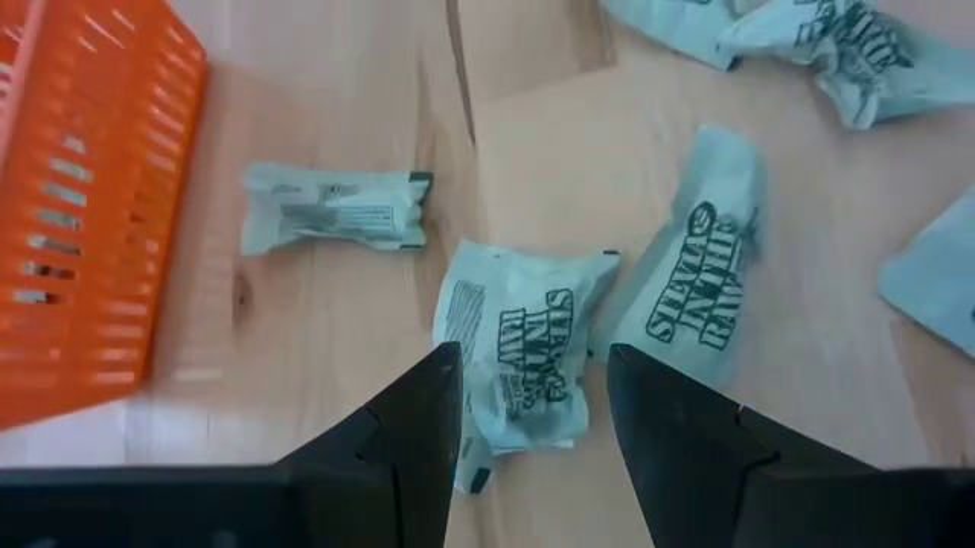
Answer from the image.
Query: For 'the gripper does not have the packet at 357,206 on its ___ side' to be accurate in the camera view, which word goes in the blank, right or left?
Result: right
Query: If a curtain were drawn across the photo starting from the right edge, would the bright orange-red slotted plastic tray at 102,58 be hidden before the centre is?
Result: no
